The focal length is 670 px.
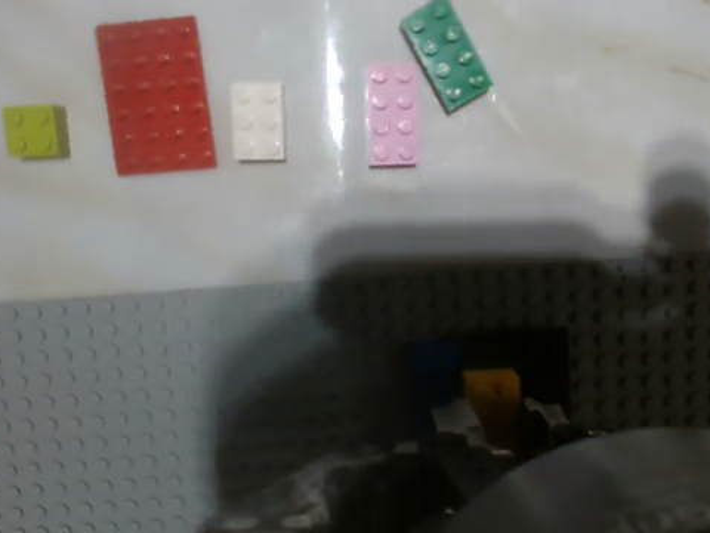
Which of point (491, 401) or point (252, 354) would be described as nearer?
point (491, 401)

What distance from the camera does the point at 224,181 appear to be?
8.82 inches

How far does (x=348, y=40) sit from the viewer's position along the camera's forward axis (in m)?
0.218

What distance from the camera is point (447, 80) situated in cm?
21.3

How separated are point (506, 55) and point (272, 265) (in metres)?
0.104

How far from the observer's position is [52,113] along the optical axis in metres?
0.214

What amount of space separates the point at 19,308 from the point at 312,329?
0.321 feet

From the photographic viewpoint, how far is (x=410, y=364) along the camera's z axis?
0.229m

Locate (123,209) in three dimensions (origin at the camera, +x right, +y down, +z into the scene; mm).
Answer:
(-77, -19, 225)

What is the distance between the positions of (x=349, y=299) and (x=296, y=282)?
19 mm

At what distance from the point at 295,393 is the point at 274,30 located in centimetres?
12.1

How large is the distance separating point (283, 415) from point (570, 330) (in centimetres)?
10.4

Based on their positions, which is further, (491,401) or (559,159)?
(559,159)

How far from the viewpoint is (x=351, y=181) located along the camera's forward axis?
22.3cm

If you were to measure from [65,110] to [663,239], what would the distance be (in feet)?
0.665

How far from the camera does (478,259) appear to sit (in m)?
0.226

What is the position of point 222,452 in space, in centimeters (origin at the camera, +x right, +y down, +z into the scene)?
(-4.6, 6.4, 23.4)

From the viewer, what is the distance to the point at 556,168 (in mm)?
222

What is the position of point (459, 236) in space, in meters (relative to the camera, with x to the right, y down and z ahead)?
(0.035, -0.010, 0.225)

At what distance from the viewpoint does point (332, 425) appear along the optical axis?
0.765 feet

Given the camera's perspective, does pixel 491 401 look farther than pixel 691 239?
No
